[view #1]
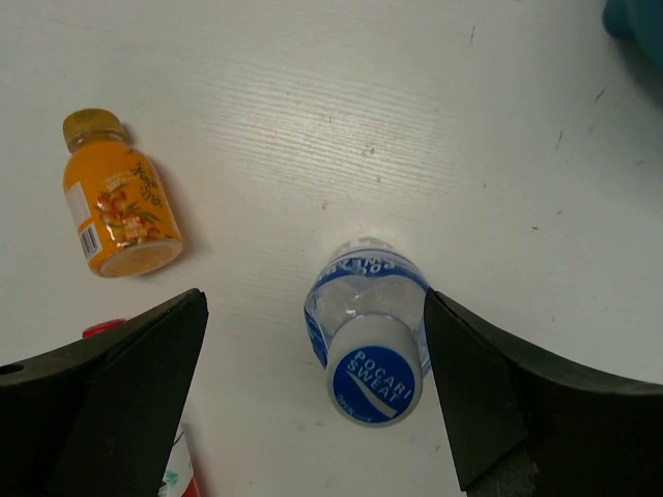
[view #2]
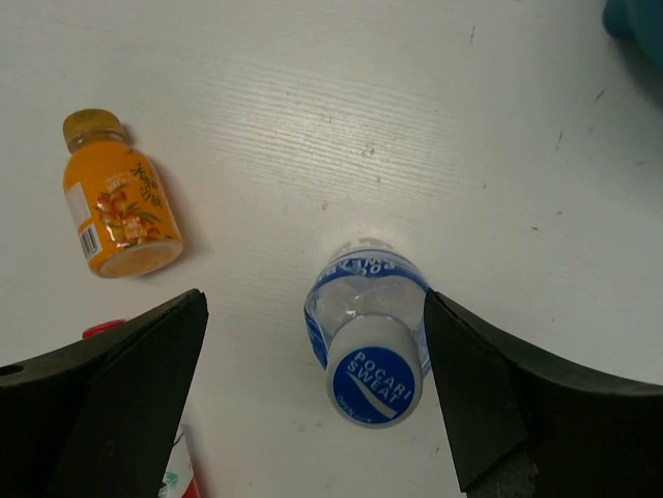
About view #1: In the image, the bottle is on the left.
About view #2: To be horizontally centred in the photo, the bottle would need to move right.
